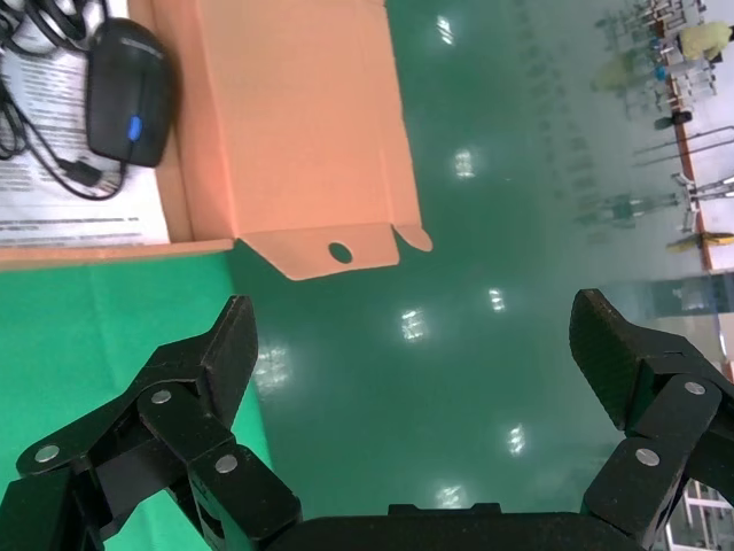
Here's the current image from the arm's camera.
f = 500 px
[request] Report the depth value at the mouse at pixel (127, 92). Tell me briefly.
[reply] 13.9 inches, roughly.
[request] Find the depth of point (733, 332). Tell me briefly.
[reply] 168.5 inches or so.
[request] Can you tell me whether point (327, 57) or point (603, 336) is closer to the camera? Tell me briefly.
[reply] Point (603, 336) is closer.
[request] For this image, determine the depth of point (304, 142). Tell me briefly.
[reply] Roughly 16.6 inches from the viewpoint.
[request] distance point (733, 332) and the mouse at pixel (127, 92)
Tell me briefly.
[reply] Looks like 206.0 inches.
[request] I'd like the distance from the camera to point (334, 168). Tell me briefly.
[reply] Maybe 17.4 inches.
